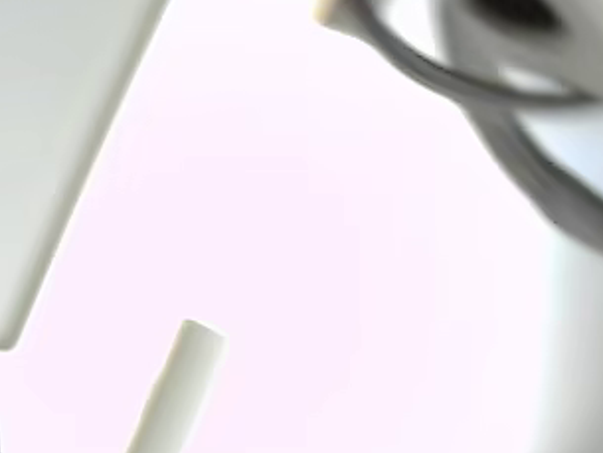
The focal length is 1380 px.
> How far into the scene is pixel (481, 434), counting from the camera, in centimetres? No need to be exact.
56
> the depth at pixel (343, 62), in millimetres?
345
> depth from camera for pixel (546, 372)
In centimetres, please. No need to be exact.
59
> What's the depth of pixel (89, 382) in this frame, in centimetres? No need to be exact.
29
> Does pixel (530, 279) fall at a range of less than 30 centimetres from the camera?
Nope
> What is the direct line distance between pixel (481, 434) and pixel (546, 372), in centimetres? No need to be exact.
5
